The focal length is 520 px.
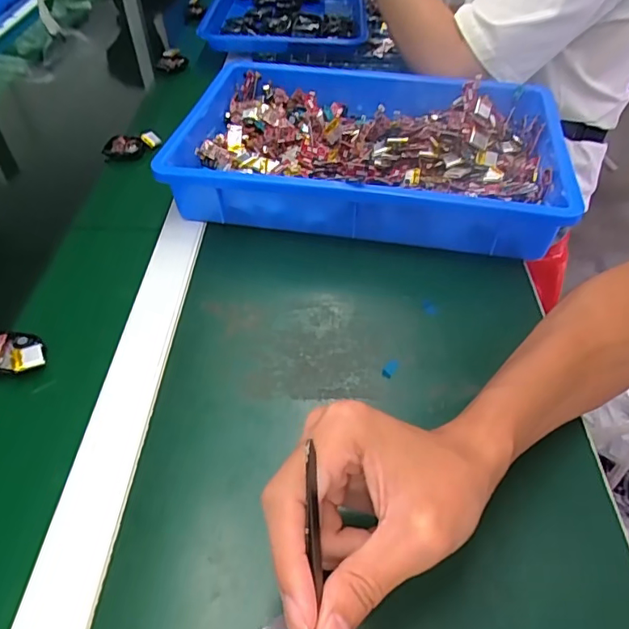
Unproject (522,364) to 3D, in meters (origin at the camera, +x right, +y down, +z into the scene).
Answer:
(0.126, 0.030, 0.313)

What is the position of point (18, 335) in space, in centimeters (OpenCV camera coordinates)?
(-23.2, 1.6, 40.4)

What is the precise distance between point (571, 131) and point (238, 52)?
51.2 centimetres

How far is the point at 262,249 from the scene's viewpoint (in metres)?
0.49

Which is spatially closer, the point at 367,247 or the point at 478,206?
the point at 478,206

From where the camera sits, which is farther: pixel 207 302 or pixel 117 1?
pixel 117 1

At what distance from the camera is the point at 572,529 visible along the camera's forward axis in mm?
309

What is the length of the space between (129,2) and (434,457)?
162.8 cm

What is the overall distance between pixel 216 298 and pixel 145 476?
16.2cm

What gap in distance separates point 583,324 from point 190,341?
11.09 inches

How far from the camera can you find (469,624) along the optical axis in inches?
10.62

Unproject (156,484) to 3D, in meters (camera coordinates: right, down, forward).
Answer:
(-0.099, 0.107, 0.324)

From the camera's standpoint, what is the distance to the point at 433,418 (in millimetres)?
358

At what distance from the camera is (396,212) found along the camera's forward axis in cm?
44.4

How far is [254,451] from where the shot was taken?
339 millimetres

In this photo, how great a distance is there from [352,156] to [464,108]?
0.15 m

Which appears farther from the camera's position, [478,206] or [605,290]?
[478,206]

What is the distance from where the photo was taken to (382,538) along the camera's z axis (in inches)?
8.66

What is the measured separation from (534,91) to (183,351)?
474 millimetres

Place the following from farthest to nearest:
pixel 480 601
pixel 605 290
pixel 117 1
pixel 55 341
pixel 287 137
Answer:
pixel 117 1 > pixel 287 137 > pixel 55 341 > pixel 605 290 > pixel 480 601

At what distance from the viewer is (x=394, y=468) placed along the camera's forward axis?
0.23 meters

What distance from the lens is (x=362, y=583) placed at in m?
0.21

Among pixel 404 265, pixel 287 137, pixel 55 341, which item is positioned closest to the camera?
pixel 55 341
